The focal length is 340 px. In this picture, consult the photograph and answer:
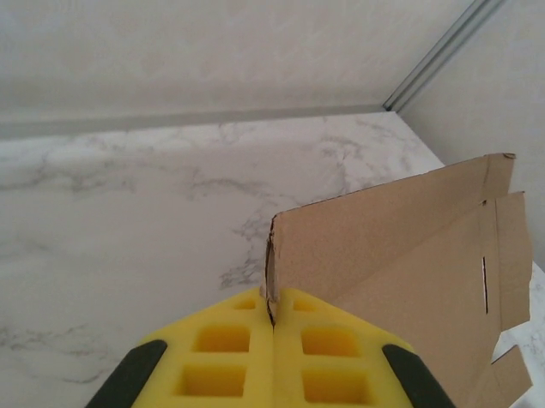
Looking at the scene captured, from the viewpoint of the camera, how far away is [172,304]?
0.763ft

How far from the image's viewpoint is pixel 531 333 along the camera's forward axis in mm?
435

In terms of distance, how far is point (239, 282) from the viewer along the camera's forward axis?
0.27 meters

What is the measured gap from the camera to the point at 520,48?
57.1 cm

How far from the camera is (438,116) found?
0.69 meters

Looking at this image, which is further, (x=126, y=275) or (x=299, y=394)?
(x=126, y=275)

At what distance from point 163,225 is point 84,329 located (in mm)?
93

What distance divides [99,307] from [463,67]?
716 millimetres

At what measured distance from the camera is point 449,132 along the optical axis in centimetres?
67.8

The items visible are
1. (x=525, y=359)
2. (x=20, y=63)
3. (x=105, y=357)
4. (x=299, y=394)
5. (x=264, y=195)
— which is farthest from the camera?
(x=525, y=359)

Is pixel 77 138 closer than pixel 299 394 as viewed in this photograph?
No

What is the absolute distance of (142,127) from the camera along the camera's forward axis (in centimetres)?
32.2

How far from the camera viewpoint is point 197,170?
321 millimetres

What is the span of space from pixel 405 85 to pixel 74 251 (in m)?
0.69

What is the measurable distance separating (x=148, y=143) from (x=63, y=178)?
0.08 meters

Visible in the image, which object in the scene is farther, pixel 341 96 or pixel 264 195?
pixel 341 96

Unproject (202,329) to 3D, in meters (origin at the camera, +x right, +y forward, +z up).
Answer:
(-0.014, 0.069, -0.026)

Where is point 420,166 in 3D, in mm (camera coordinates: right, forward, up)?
(261, 588, 66)

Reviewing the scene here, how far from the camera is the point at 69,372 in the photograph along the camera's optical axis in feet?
0.60

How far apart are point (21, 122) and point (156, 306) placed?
0.19 metres

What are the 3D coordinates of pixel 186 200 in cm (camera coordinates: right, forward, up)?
(-7.5, 29.3, 0.3)

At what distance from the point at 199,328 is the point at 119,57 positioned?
283 mm

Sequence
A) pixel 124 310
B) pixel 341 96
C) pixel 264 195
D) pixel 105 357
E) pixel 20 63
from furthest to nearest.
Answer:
pixel 341 96 → pixel 264 195 → pixel 20 63 → pixel 124 310 → pixel 105 357
